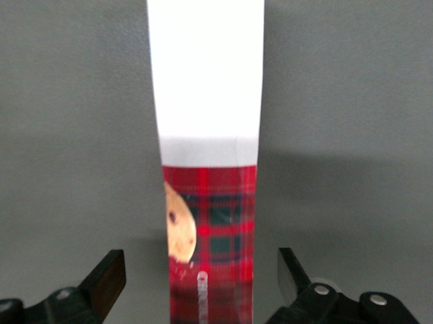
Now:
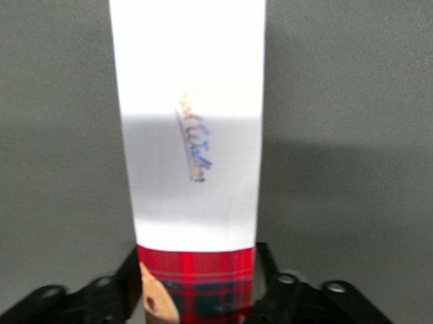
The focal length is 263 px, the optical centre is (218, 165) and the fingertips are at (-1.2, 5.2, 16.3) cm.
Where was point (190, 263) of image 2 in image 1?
[205, 178]
